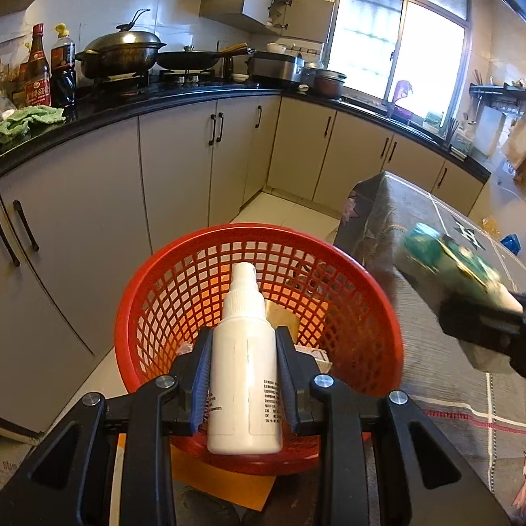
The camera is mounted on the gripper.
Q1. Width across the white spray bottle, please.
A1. About 2.7 cm across.

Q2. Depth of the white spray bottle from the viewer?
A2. About 7.7 cm.

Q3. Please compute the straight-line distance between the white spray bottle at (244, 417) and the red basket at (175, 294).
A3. Roughly 17.1 cm in a straight line.

